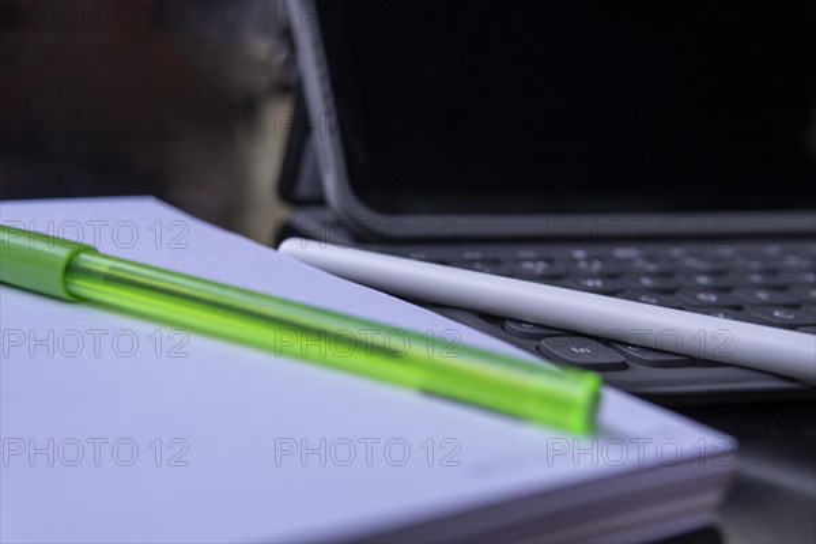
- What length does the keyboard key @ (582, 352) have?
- 0.6 inches
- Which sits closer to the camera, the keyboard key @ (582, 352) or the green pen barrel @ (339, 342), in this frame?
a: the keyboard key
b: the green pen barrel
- b
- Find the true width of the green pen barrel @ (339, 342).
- 0.3 inches
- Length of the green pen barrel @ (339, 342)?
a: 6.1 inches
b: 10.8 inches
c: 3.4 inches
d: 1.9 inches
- c
